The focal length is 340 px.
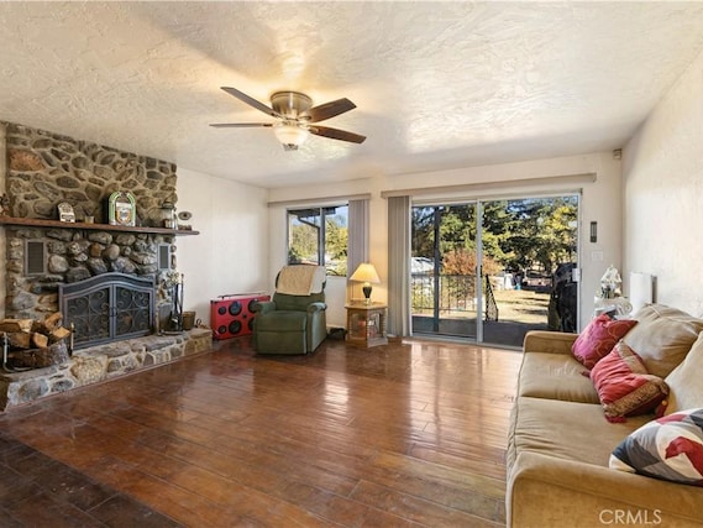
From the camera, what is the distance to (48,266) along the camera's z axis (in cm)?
347

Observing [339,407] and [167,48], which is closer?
[167,48]

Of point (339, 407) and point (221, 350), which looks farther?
point (221, 350)

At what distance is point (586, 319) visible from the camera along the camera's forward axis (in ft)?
13.2

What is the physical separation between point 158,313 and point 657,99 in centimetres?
546

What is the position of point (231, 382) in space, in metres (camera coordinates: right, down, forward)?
(-1.15, 1.15, 3.34)

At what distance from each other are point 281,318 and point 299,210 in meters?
2.46

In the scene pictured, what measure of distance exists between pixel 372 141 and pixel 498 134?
1.25 meters

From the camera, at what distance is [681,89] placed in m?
2.18

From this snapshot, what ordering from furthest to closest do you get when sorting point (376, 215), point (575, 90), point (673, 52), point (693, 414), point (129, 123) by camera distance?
point (376, 215) > point (129, 123) > point (575, 90) > point (673, 52) > point (693, 414)

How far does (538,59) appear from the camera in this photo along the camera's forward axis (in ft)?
6.60

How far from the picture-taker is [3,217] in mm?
3020

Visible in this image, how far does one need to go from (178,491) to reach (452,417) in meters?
1.80

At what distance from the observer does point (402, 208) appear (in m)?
4.95

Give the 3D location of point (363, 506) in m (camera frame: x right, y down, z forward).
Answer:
(0.06, 1.17, 1.63)

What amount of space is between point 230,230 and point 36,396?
10.2ft

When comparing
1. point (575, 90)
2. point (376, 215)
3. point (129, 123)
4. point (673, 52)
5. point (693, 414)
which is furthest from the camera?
point (376, 215)

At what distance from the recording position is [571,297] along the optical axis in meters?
4.30

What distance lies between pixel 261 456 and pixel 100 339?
2.78 meters

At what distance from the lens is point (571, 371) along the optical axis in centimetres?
211

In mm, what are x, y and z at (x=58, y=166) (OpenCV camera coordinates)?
(-2945, -985, 3563)

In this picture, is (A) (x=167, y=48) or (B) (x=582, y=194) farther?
(B) (x=582, y=194)

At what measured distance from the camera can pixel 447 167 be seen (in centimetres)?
452
